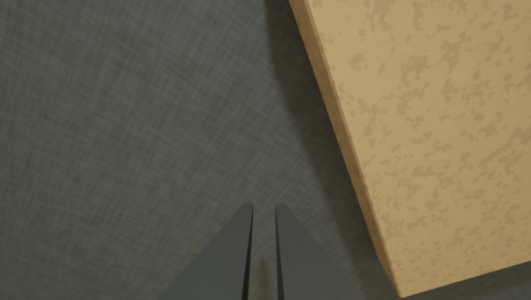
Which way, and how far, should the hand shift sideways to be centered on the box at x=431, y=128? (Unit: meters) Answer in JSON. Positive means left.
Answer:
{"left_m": -0.056}
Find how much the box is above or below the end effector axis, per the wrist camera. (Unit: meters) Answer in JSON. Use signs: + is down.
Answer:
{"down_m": -0.034}
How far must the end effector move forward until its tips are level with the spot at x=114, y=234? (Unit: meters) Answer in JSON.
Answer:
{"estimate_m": 0.019}
